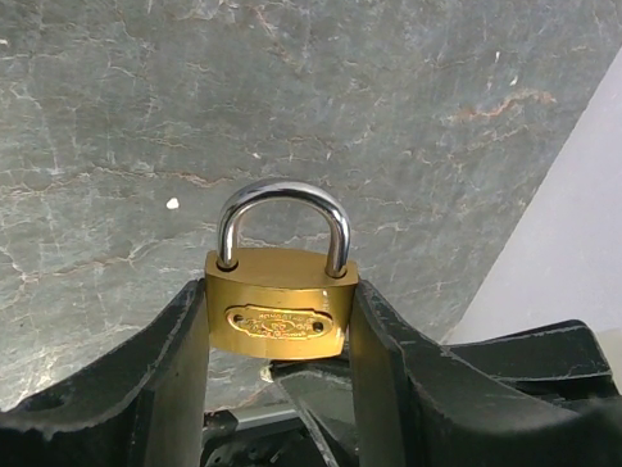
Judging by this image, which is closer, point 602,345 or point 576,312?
point 602,345

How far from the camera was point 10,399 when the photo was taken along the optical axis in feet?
0.90

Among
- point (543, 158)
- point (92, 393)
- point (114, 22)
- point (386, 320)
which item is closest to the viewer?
point (92, 393)

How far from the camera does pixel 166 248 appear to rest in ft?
0.97

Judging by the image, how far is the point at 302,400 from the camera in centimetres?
17.3

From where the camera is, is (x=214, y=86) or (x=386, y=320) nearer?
(x=386, y=320)

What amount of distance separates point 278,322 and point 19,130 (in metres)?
0.15

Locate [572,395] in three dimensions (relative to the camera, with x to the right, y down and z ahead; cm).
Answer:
(9.2, 5.7, 20.0)

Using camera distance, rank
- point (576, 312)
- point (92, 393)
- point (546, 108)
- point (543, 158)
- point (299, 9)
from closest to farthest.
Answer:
point (92, 393) < point (299, 9) < point (546, 108) < point (543, 158) < point (576, 312)

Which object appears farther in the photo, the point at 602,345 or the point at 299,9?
the point at 299,9

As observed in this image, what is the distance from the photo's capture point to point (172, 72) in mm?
248

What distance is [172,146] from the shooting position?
0.876ft

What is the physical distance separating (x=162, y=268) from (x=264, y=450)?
8.93 inches

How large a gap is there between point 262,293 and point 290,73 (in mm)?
198

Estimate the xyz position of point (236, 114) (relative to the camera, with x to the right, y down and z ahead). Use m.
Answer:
(-0.039, -0.061, 0.285)

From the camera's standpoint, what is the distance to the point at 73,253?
258 mm

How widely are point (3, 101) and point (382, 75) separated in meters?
0.22

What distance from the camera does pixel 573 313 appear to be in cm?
63.7

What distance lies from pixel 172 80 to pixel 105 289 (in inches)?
4.39

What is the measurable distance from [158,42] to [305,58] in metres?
0.09

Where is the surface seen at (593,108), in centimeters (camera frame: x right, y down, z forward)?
(31.0, -13.8, 62.0)

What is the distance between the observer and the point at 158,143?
26.0 centimetres

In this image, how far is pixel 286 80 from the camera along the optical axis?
0.973ft
